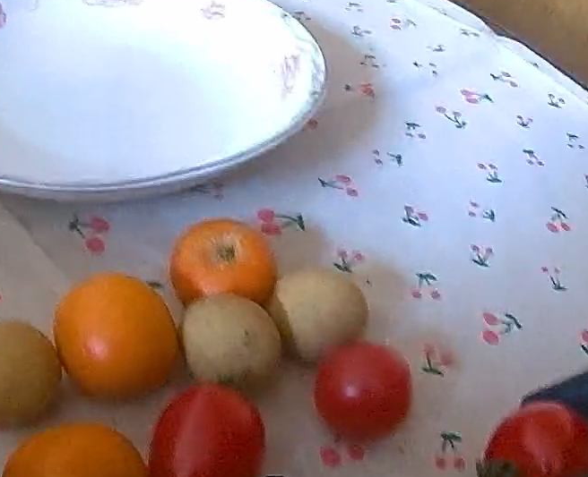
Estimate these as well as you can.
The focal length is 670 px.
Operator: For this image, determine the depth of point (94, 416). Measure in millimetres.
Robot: 176 millimetres
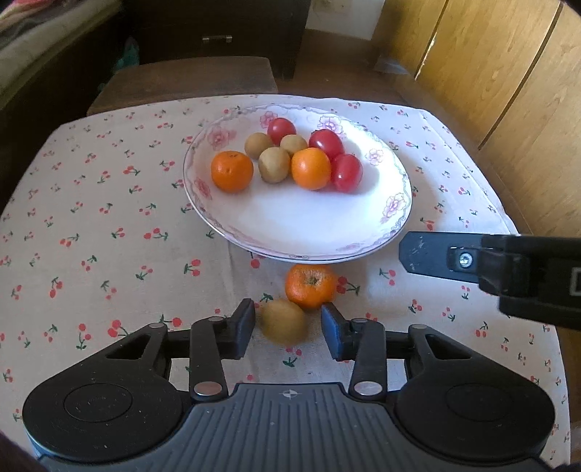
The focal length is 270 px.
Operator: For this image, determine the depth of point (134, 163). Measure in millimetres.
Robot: 230 millimetres
